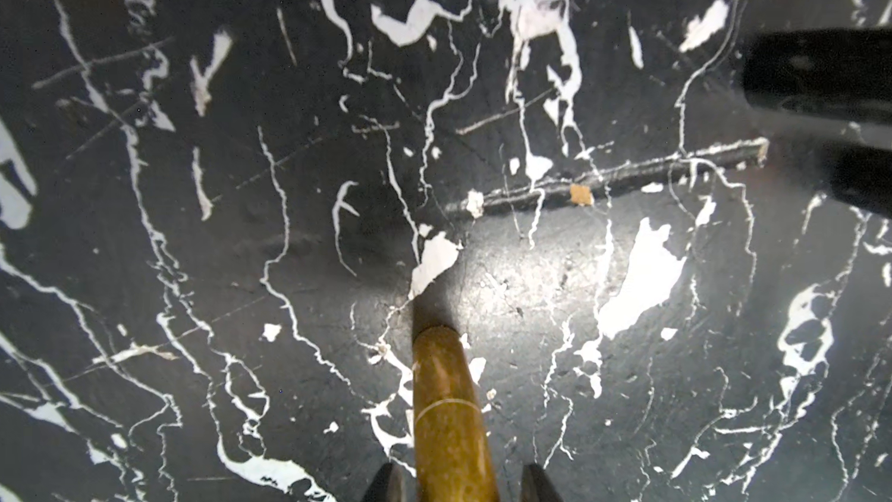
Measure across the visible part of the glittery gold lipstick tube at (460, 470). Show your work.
Physical size ≈ 1.8 cm
Edges: (417, 475), (492, 468)
Size in pixels = √((492 - 417)² + (475 - 468)²) = 75 px
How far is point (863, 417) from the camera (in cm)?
18.7
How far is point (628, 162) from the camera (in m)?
0.121
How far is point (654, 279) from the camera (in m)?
0.139
